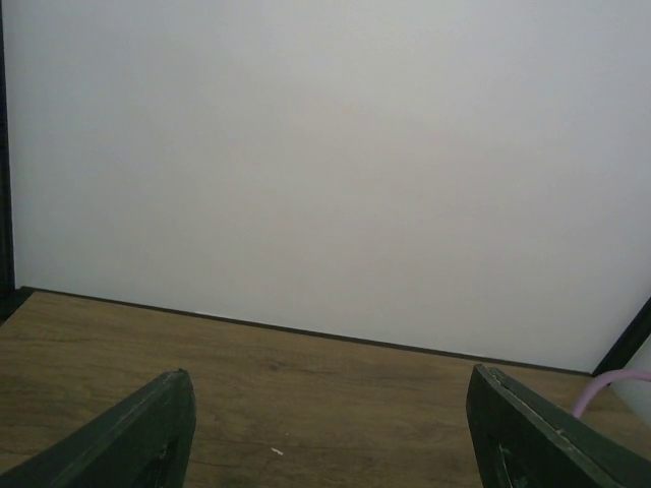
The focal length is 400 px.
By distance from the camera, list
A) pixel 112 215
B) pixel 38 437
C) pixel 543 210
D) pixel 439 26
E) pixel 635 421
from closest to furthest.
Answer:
pixel 38 437 < pixel 439 26 < pixel 112 215 < pixel 543 210 < pixel 635 421

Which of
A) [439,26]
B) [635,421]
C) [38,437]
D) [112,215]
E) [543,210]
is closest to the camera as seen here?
[38,437]

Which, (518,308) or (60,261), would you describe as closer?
(60,261)

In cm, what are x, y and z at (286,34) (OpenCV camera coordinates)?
(-5.7, -28.1, 52.1)

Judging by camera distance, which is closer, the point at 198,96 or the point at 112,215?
the point at 198,96

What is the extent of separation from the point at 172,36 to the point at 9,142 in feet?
0.895

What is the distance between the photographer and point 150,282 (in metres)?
0.667

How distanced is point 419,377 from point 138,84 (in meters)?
0.629

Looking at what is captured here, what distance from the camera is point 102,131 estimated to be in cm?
55.0

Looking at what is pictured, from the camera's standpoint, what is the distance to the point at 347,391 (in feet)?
2.012

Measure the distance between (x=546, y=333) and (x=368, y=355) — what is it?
0.413m

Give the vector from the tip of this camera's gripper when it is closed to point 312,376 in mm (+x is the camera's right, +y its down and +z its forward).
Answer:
(-27, 167, 527)

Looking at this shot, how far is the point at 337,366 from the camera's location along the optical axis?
661 mm

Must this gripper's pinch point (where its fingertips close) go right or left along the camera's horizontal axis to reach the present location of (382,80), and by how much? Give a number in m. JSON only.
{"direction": "right", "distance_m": 0.075}

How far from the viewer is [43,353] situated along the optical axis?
0.515 m

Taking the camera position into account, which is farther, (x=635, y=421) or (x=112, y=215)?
(x=635, y=421)

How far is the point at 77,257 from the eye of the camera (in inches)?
24.85

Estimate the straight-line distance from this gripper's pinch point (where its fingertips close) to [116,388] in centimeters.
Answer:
50.8

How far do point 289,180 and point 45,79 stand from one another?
345mm

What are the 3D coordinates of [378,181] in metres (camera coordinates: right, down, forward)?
(0.078, -0.105, 0.635)

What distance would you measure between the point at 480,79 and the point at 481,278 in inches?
13.95

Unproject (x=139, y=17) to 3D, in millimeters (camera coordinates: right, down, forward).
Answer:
(-237, -288, 493)

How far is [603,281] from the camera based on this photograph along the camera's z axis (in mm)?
792

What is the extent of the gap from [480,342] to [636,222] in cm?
36.7

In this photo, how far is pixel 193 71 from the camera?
529 mm

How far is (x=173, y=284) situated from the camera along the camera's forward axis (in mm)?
673

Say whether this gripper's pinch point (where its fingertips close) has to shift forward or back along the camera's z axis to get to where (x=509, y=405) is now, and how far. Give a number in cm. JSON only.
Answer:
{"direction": "back", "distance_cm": 2.2}
